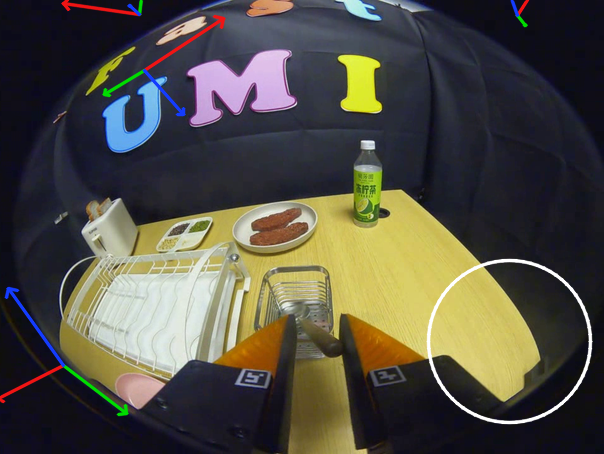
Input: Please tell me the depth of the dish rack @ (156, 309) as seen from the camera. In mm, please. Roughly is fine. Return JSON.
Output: {"estimate_mm": 268}
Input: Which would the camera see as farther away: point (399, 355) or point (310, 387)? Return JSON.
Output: {"estimate": "point (310, 387)"}
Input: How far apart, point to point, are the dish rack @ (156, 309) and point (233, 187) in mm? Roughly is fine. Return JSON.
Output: {"estimate_mm": 504}
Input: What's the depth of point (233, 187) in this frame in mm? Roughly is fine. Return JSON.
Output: {"estimate_mm": 661}
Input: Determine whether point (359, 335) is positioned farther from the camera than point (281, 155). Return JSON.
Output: {"estimate": false}
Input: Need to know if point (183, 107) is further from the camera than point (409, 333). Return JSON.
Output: {"estimate": true}
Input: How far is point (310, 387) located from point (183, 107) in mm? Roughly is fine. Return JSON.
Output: {"estimate_mm": 827}
